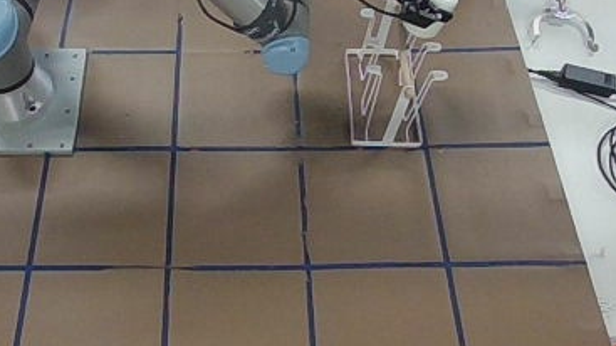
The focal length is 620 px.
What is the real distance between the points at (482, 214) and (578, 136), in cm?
35.1
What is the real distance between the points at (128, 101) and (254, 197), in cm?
33.0
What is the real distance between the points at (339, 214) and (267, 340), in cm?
26.4
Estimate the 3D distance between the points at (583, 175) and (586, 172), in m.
0.012
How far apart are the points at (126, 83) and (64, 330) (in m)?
0.511
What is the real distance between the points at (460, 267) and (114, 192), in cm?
62.5
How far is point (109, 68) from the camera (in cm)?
127.9
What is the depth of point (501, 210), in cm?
111.1
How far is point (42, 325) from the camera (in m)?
1.015
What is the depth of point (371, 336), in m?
1.001
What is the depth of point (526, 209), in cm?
111.0
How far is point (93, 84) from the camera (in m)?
1.261
